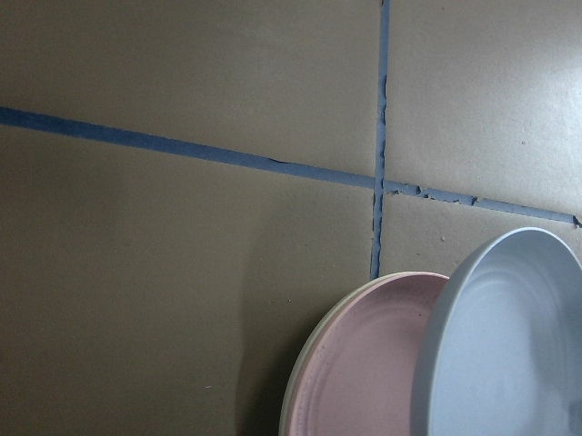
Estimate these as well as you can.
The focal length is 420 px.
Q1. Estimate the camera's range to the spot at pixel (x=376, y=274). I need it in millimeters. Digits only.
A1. 360

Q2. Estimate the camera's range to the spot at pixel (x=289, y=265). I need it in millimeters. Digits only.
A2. 320

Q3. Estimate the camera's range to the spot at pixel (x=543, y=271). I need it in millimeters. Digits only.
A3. 312

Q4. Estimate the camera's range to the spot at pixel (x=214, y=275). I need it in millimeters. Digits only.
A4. 292

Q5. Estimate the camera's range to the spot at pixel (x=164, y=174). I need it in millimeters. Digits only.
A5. 279

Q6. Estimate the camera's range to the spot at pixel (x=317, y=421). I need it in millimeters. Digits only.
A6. 310

